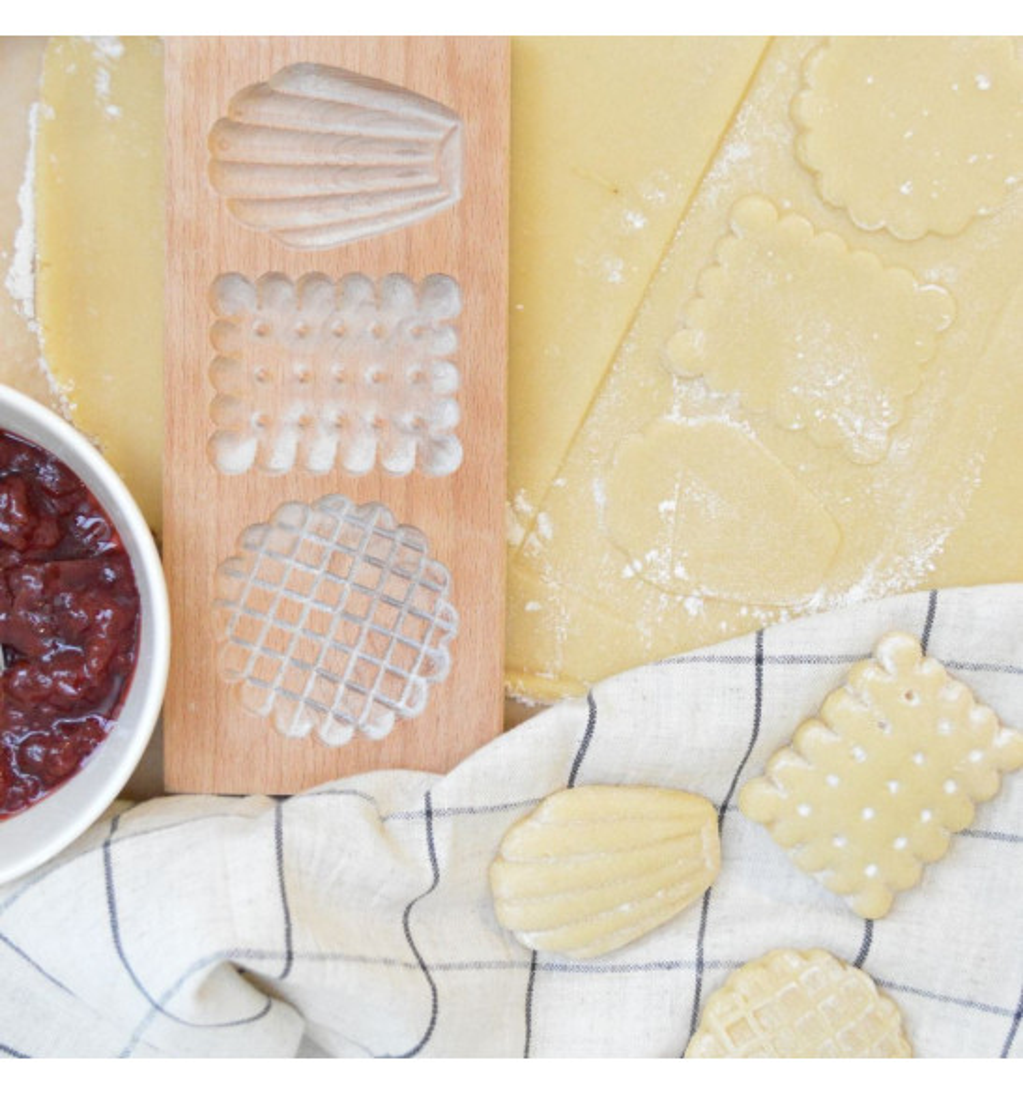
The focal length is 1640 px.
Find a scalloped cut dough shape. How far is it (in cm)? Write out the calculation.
Position in the image: (810, 331)
Edges: (706, 272), (915, 388)
Span in the image = sqrt((915 - 706)^2 + (388 - 272)^2) = 239 px
True span: about 7.1 cm
Depth = focal length * true span / span in the image = 1640 * 7.1 / 239 = 48.7 cm
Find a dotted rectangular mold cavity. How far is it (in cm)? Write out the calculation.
Position in the image: (335, 374)
Edges: (210, 373), (459, 376)
Span in the image = sqrt((459 - 210)^2 + (376 - 373)^2) = 249 px
True span: about 7.3 cm
Depth = focal length * true span / span in the image = 1640 * 7.3 / 249 = 48.1 cm
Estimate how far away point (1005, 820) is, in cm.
49.4
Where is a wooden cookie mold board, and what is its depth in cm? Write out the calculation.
Position in the image: (331, 403)
Edges: (326, 778), (343, 38)
Span in the image = sqrt((343 - 326)^2 + (778 - 38)^2) = 740 px
True span: about 21.7 cm
Depth = focal length * true span / span in the image = 1640 * 21.7 / 740 = 48.1 cm
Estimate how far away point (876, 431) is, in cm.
49.2
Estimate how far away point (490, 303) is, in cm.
47.6
